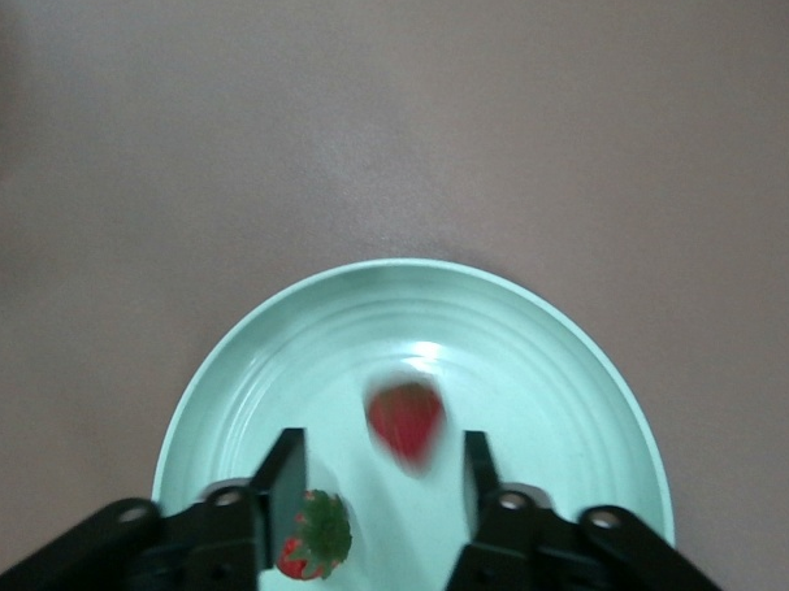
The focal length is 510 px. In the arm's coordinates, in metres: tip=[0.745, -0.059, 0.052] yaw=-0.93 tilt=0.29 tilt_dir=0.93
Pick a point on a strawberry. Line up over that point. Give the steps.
Strawberry: pixel (406, 414)
Spot straight below the gripper: (399, 455)
Error right in the image: about 0.003 m
Error up in the image: about 0.017 m
Image right, in the arm's axes = (cos(yaw), sin(yaw)) = (cos(-0.93), sin(-0.93)) = (0.598, -0.802)
Image up, in the arm's axes = (-sin(yaw), cos(yaw)) = (0.802, 0.598)
Move = error right * image right + error up * image up = 0.003 * (0.598, -0.802) + 0.017 * (0.802, 0.598) = (0.015, 0.008) m
Goal = tip + move = (0.745, -0.059) + (0.015, 0.008) = (0.760, -0.051) m
Length of the move = sqrt(0.015^2 + 0.008^2) = 0.017 m
Lined up before moving (within 0.02 m)? 0.017 < 0.02, so yes
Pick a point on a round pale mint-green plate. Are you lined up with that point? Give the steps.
Round pale mint-green plate: pixel (521, 377)
Spot straight below the gripper: (399, 455)
Error right in the image: about 0.052 m
Error up in the image: about 0.031 m
Image right, in the arm's axes = (cos(yaw), sin(yaw)) = (cos(-0.93), sin(-0.93)) = (0.598, -0.802)
Image up, in the arm's axes = (-sin(yaw), cos(yaw)) = (0.802, 0.598)
Move = error right * image right + error up * image up = 0.052 * (0.598, -0.802) + 0.031 * (0.802, 0.598) = (0.056, -0.023) m
Goal = tip + move = (0.745, -0.059) + (0.056, -0.023) = (0.801, -0.082) m
Length of the move = sqrt(0.056^2 + (-0.023)^2) = 0.061 m
Lined up (within 0.02 m)? 0.061 >= 0.02, so no
